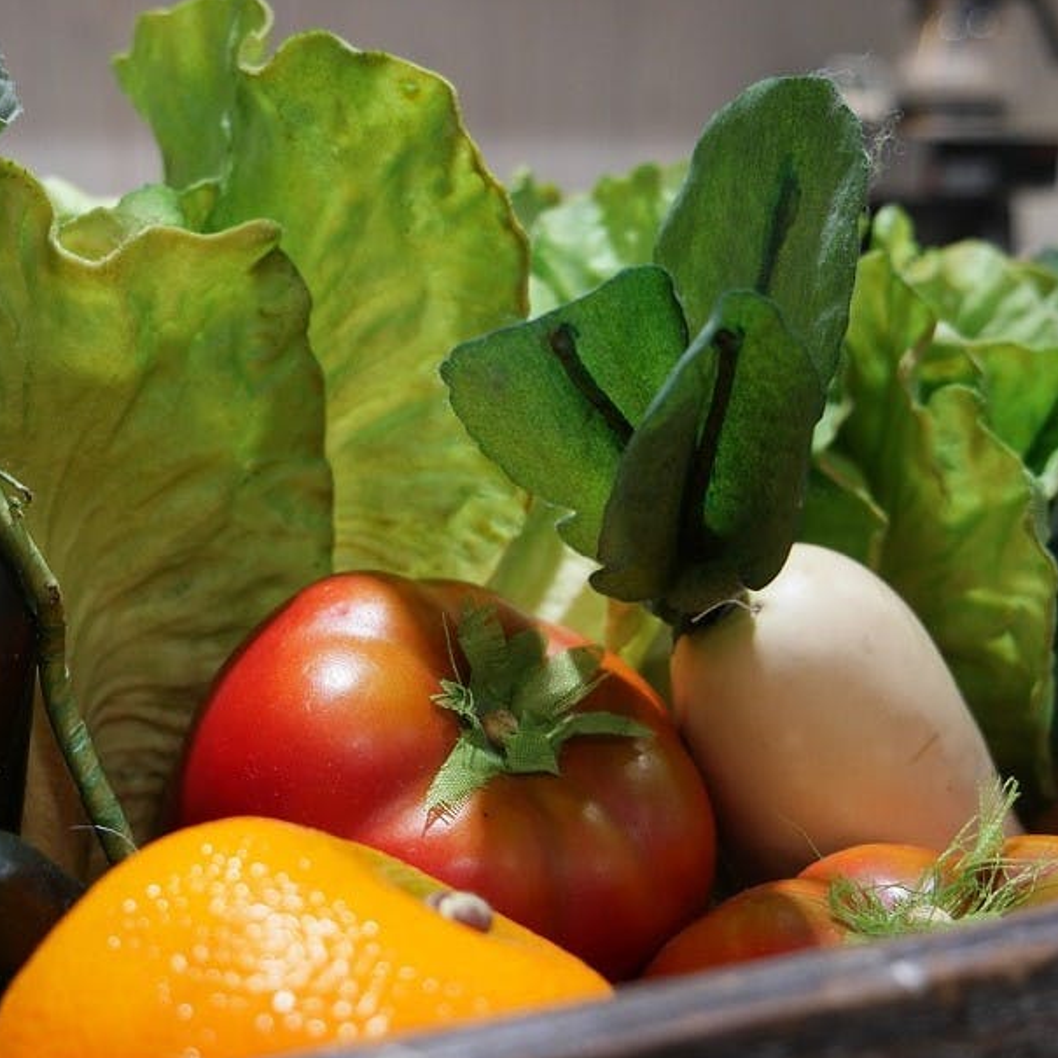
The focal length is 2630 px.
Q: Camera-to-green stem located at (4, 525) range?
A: About 38.7 centimetres.
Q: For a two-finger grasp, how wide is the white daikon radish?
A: About 5.1 centimetres.
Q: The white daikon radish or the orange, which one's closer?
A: The orange.
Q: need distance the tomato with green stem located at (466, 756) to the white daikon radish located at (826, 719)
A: About 6.6 centimetres.
